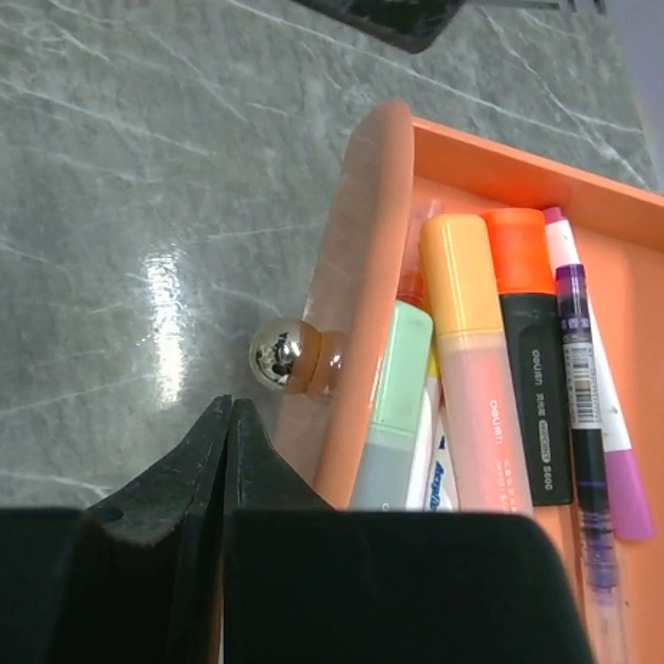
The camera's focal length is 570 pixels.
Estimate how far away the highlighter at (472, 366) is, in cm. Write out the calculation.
Physical size ≈ 2.2 cm
Edge pixels: (440, 372), (508, 361)
Size in the image = sqrt((508 - 440)^2 + (372 - 361)^2) = 69 px
Depth = focal length * physical size / size in the image = 570 * 2.2 / 69 = 18.2 cm
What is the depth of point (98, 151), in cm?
37.0
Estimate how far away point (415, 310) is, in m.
0.181
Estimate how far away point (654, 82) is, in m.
0.485
